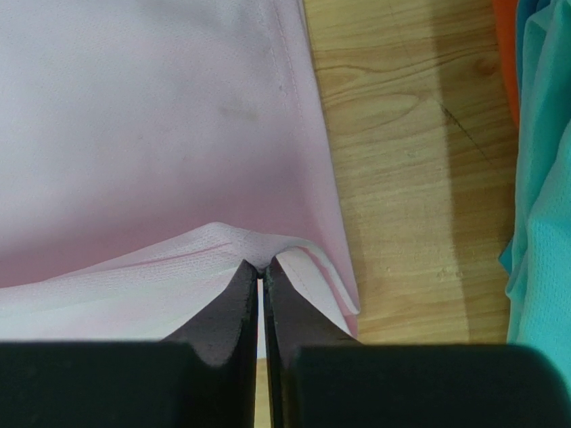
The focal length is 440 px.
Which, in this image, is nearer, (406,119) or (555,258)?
(555,258)

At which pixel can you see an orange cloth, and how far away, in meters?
[504,30], 0.182 meters

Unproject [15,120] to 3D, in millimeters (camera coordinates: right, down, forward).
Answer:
(-137, -48, 213)

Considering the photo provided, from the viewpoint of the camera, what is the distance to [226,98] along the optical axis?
20.4cm

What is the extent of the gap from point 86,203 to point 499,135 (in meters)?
0.204

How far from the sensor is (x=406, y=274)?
0.222m

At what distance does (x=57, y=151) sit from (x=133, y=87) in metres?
0.053

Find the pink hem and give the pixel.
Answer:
[72,151]

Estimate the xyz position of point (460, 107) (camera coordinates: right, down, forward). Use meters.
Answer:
(0.079, -0.048, 0.199)

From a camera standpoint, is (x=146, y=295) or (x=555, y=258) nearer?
(x=555, y=258)

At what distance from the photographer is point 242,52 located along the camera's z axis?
19.8 centimetres

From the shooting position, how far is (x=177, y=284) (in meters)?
0.232

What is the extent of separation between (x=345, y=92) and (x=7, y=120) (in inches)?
6.66

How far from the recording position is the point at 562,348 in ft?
0.549

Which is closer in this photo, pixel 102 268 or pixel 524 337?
pixel 524 337

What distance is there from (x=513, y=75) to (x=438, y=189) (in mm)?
58

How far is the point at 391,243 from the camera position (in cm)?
21.8

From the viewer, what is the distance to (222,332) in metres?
0.082

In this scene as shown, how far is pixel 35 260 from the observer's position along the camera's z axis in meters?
0.233
